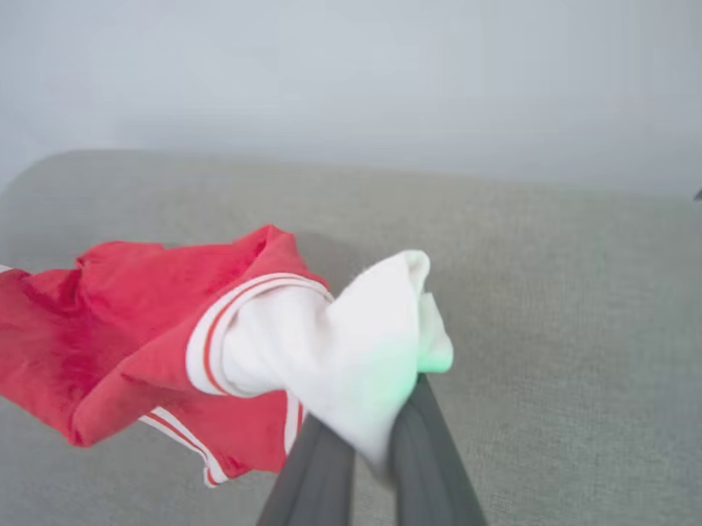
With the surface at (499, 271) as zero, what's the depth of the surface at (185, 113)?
around 32.5 cm
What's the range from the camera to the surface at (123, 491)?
around 27.8 cm
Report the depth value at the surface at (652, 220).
around 29.4 cm
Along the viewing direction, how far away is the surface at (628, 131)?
around 39.4 cm
